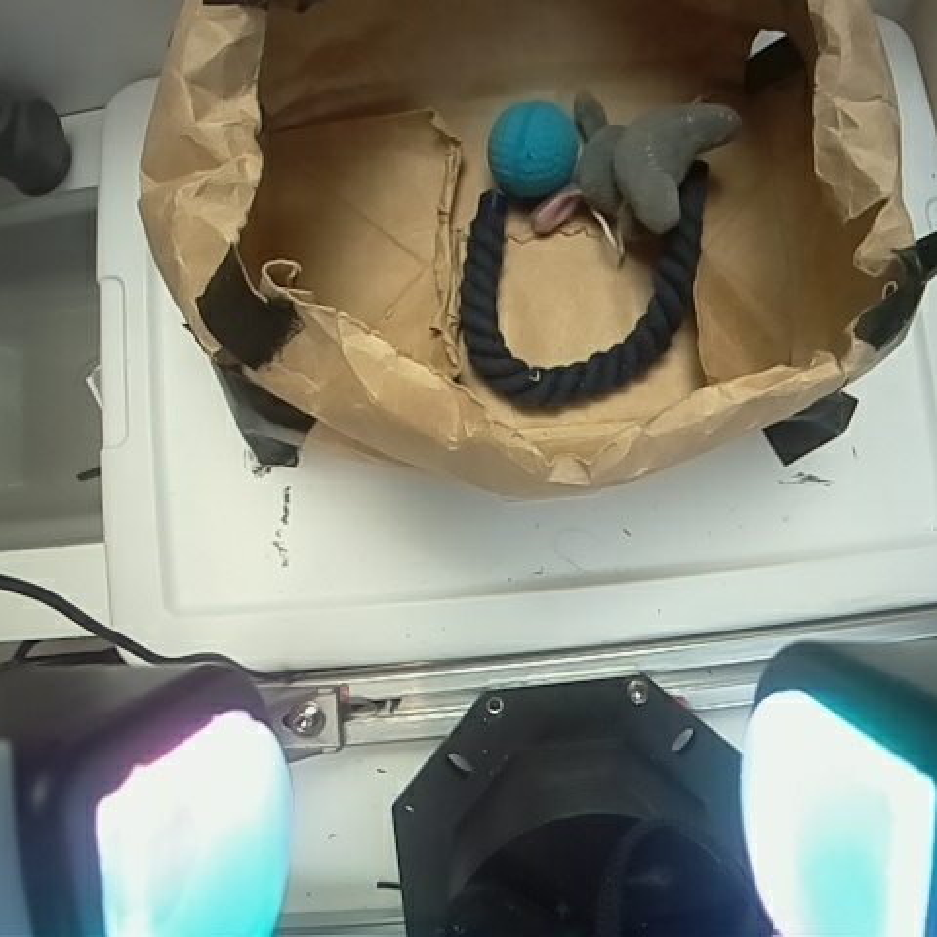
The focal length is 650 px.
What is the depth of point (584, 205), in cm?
30.3
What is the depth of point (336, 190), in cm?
30.3
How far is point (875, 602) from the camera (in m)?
0.281
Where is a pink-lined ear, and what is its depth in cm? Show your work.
Pixel: (559, 205)
Endpoints: (534, 231), (578, 187)
Size in pixels = sqrt((578 - 534)**2 + (231 - 187)**2) = 62 px
True size ~ 2.7 cm
Distance from the camera = focal length * true size / size in pixels = 650 * 2.7 / 62 = 28.3 cm
